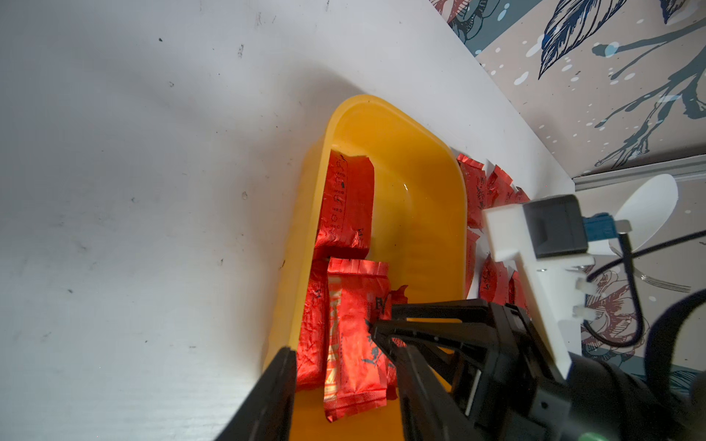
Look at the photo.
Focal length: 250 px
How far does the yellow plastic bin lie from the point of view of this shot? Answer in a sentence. The depth of the yellow plastic bin is 28.2 cm.
